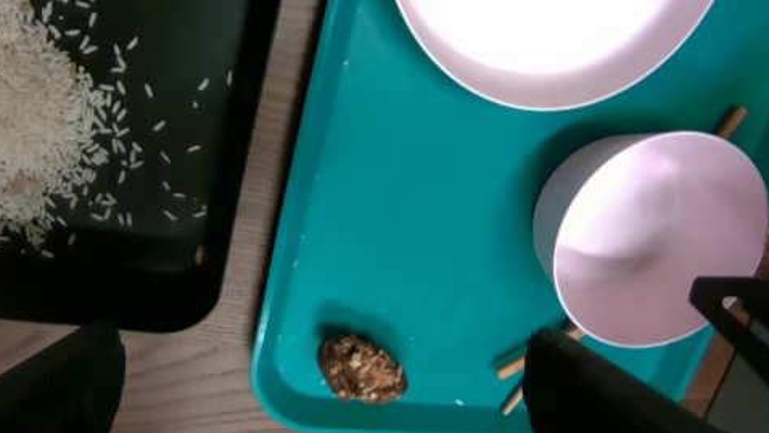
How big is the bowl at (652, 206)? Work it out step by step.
Actual span ≈ 12.2 cm
Edges: (534, 239), (764, 239)
Span in pixels = 764 - 534 = 230 px
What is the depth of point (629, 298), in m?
0.305
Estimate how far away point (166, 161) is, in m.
0.258
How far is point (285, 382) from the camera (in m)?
0.308
